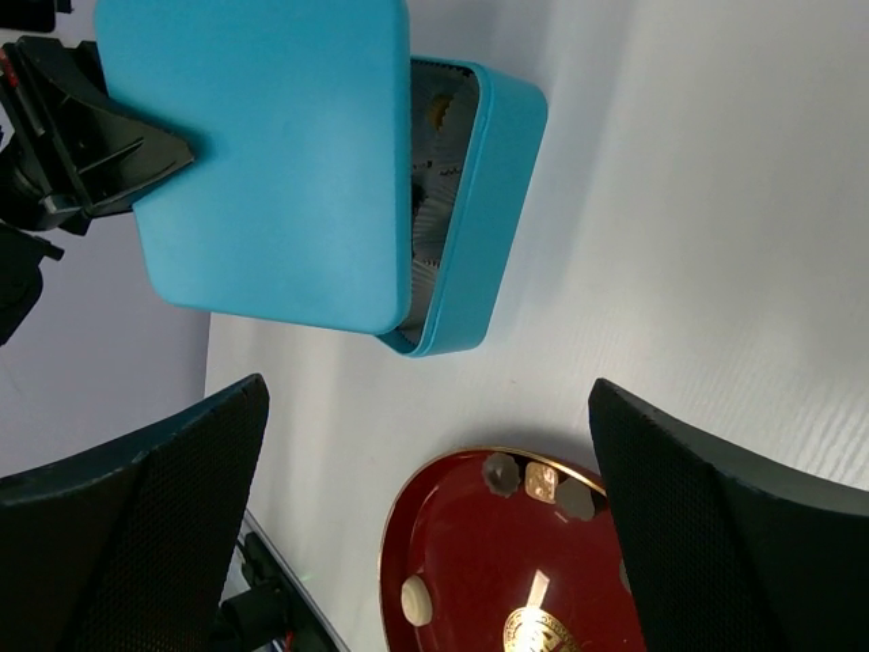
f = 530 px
The gripper's remaining advance to be level with the lid at pixel x=285, y=224 is 14.9 cm.
The lateral offset of the red plate at pixel x=520, y=576 from the gripper fingertips is 6.0 cm to the right.
To line up with the lid at pixel x=285, y=224, the gripper must shift left.
Projected onto the approach axis, the distance from the fingertips to the red plate at pixel x=520, y=576 comes to 1.9 cm.
